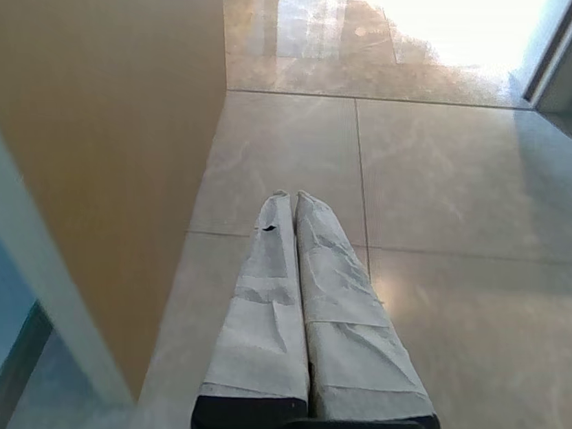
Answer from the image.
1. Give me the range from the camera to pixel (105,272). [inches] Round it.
21 inches
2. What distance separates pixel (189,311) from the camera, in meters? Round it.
0.85 meters
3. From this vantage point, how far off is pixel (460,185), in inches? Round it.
46 inches
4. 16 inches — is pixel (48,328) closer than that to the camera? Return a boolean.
False
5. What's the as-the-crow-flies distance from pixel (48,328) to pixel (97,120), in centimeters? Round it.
48 centimeters
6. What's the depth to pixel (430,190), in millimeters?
1148 millimeters
